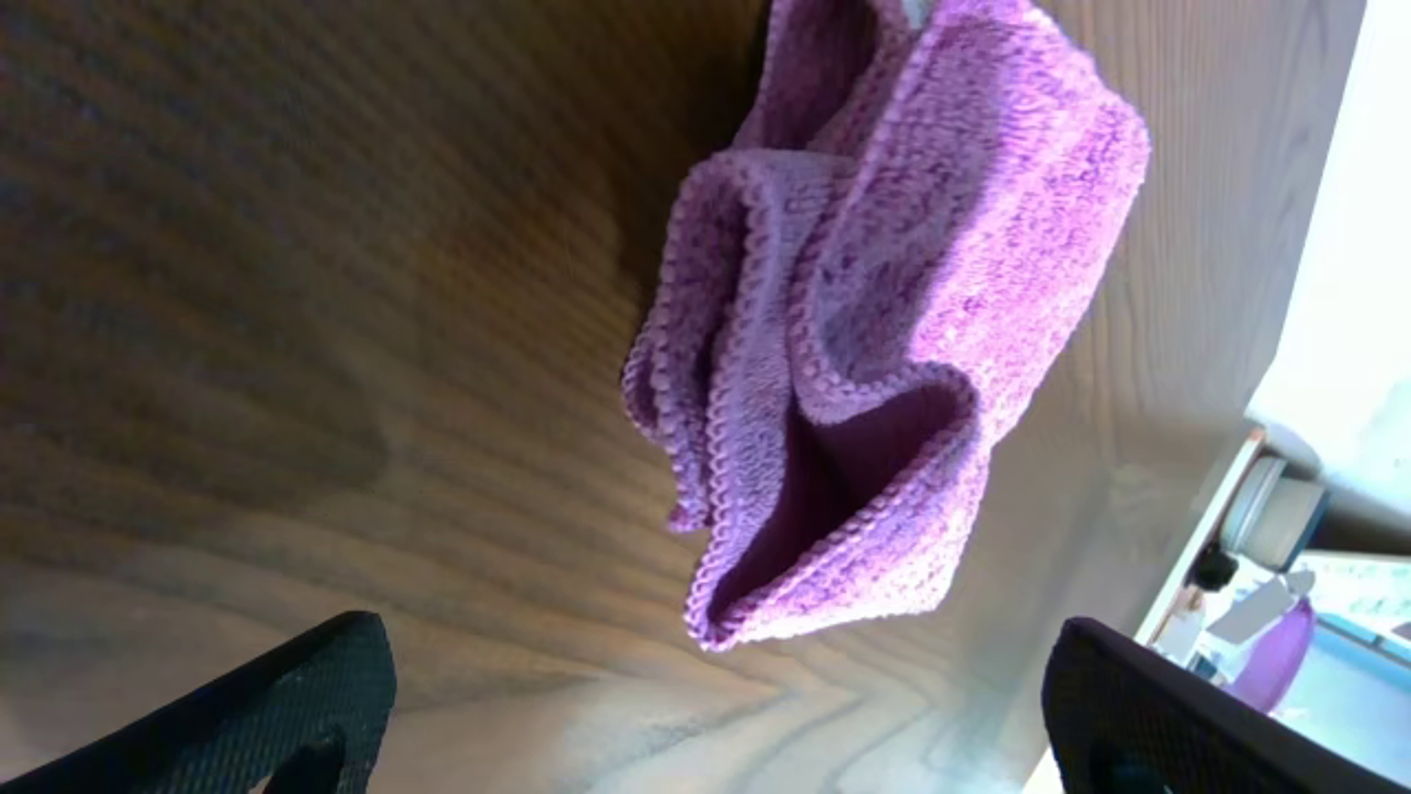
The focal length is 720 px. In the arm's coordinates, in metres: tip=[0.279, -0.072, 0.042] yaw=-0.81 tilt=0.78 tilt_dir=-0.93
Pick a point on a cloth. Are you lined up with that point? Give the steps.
Cloth: at (894, 230)
Where the gripper would land, going straight down: (489, 467)
Offset right in the image ≈ 0.044 m
Offset up in the image ≈ 0.046 m
Image right, in the arm's axes = (cos(yaw), sin(yaw)) = (cos(-0.81), sin(-0.81)) = (0.689, -0.724)
Image up, in the arm's axes = (-sin(yaw), cos(yaw)) = (0.724, 0.689)
Move = offset right * image right + offset up * image up = 0.044 * (0.689, -0.724) + 0.046 * (0.724, 0.689) = (0.064, 0.000) m
New position = tip + move = (0.279, -0.072) + (0.064, 0.000) = (0.343, -0.072) m
Distance to move = sqrt(0.064^2 + 0.000^2) = 0.064 m
Lined up (within 0.02 m)? 0.064 >= 0.02, so no
